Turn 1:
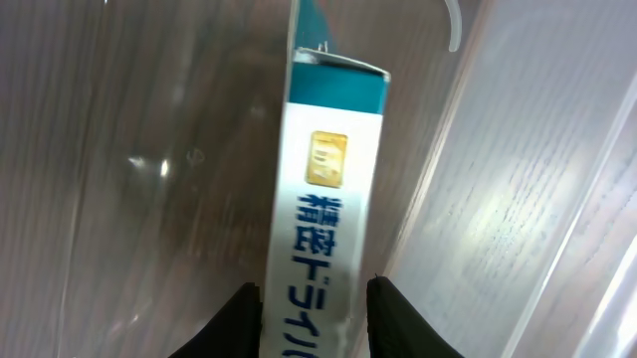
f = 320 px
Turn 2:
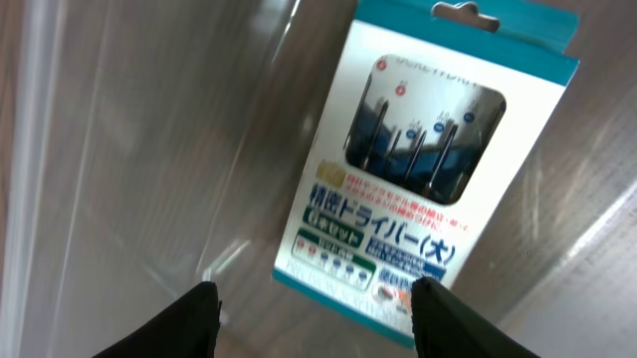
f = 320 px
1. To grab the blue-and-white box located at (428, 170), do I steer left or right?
Right.
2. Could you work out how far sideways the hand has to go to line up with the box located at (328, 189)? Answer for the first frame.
Probably 0.3 cm to the right.
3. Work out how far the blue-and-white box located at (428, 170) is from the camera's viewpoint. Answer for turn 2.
Estimated at 11.5 cm.
